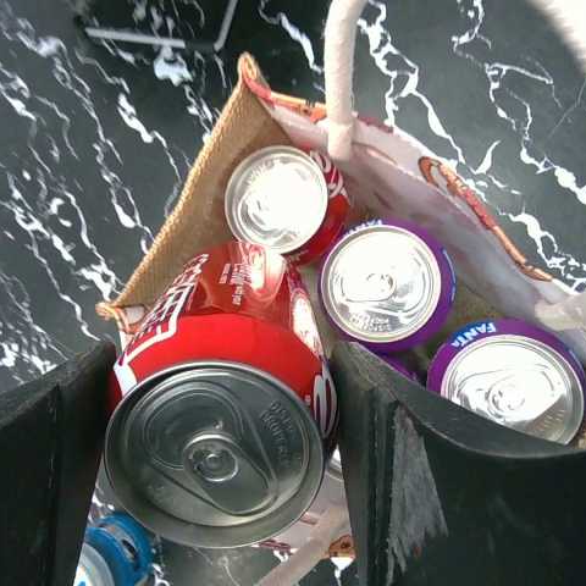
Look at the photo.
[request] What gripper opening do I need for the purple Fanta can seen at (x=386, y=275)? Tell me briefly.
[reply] Something like 2.3 inches.
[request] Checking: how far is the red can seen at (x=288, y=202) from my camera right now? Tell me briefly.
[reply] 9.2 inches.
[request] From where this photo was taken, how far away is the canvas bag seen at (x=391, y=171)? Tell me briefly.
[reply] Approximately 8.6 inches.
